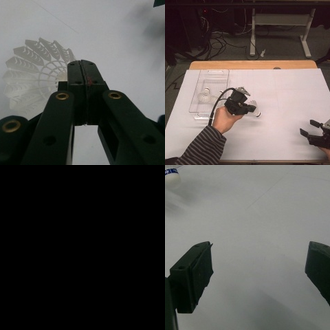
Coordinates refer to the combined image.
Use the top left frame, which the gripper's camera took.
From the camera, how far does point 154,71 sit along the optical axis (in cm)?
27.2

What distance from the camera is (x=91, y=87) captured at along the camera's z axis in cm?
9.1

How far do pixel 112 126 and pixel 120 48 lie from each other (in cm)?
21.9

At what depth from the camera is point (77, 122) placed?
9.1cm

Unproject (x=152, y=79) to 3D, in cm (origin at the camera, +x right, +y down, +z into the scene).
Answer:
(12.0, -0.5, 26.4)

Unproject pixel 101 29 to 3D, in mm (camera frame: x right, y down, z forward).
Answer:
(33, -93, 267)

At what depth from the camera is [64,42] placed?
0.23 m

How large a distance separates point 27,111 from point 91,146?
0.09 meters

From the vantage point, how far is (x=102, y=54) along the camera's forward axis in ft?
0.82

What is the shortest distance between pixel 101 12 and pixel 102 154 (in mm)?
241

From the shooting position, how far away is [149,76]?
0.865 feet

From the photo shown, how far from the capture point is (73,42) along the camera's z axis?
24.0 cm

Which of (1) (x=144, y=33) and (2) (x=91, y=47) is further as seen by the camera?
(1) (x=144, y=33)

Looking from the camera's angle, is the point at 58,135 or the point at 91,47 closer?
the point at 58,135

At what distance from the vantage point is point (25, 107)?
180 mm

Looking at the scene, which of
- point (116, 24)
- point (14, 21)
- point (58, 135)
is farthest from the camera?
point (116, 24)

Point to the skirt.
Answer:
(29, 79)

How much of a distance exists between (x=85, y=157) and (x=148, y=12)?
30.7 centimetres
